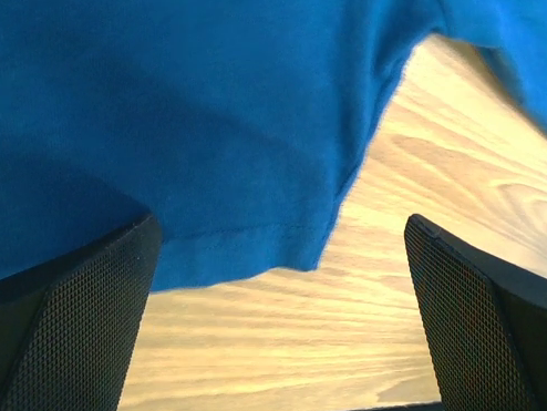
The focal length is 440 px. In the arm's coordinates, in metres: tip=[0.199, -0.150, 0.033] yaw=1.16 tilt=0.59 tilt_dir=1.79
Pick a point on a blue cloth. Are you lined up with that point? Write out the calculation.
Blue cloth: at (189, 61)
Spot straight below the gripper: (253, 195)
Error right in the picture ≈ -0.018 m
Error up in the picture ≈ 0.054 m
Picture right, in the arm's axes = (cos(yaw), sin(yaw)) = (cos(1.16), sin(1.16)) = (0.399, 0.917)
Picture up, in the arm's axes = (-sin(yaw), cos(yaw)) = (-0.917, 0.399)
Move = error right × picture right + error up × picture up = -0.018 × (0.399, 0.917) + 0.054 × (-0.917, 0.399) = (-0.057, 0.005) m
New position = tip + move = (0.199, -0.150) + (-0.057, 0.005) = (0.142, -0.145) m
Length of the move = √((-0.057)² + 0.005²) = 0.057 m
Lined up (within 0.02 m)? 0.057 ≥ 0.02, so no
